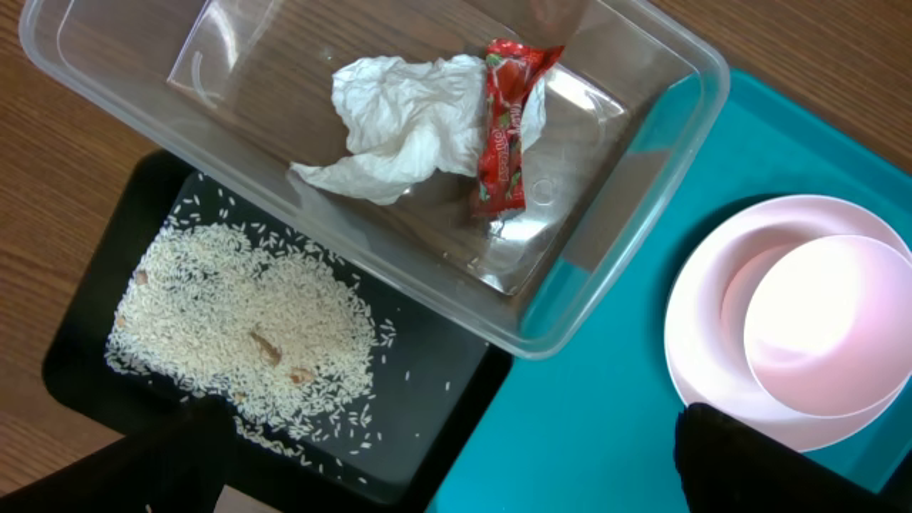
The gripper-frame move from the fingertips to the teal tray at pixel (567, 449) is 8.4 centimetres to the right, 21.5 centimetres down and 18.2 centimetres forward.
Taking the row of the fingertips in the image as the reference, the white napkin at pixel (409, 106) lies above it.
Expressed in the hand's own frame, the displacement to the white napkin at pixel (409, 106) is 2.9 centimetres to the left, 3.2 centimetres up and 22.1 centimetres forward.
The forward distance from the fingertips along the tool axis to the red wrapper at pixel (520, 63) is 25.4 centimetres.
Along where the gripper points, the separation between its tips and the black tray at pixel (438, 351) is 20.6 centimetres.
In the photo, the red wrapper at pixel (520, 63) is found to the right of the gripper.
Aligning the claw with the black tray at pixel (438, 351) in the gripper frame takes 1.5 centimetres to the left and 14.0 centimetres down.
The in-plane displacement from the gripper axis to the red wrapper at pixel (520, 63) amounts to 4.1 centimetres to the right and 5.4 centimetres up.
